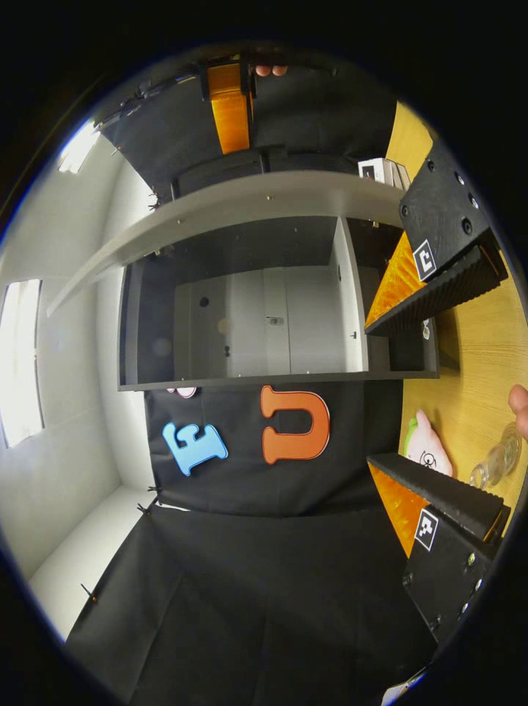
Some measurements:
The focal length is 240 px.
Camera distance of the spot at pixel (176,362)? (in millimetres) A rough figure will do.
It's 749 mm away.

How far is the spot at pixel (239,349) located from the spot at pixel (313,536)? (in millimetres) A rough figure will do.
Around 734 mm.

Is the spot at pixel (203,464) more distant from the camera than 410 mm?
Yes.

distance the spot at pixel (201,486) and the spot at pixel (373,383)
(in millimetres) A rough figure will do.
My estimate is 919 mm.

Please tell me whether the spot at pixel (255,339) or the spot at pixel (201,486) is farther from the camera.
I'd go with the spot at pixel (201,486).

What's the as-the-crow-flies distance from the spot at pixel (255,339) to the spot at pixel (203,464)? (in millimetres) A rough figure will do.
Straight line: 627 mm.

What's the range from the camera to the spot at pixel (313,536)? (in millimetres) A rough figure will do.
That's 650 mm.

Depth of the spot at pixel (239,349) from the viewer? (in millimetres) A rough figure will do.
702 mm.

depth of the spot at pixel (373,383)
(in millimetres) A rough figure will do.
I'd estimate 756 mm.

